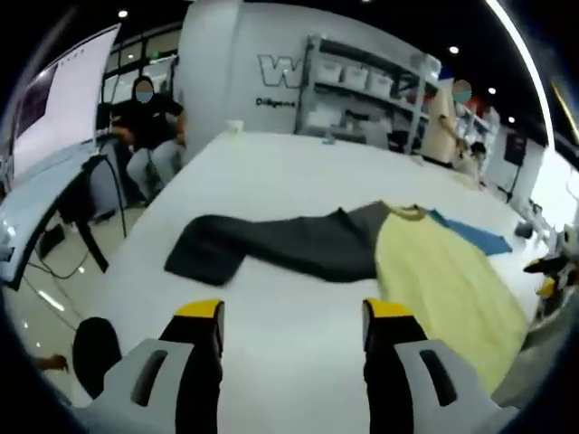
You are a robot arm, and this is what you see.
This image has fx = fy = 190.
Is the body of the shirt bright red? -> No, it's yellow.
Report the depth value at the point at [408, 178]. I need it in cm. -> 64.0
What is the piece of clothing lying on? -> A white table.
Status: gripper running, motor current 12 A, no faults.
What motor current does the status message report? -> 12 A.
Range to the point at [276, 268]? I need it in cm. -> 22.7
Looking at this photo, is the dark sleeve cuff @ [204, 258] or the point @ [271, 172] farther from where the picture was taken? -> point @ [271, 172]
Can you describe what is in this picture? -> A wide-angle view past two gripper fingers shows a long-sleeved top laid out on a table, with people and storage shelves in the background.
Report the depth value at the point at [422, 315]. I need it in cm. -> 17.2
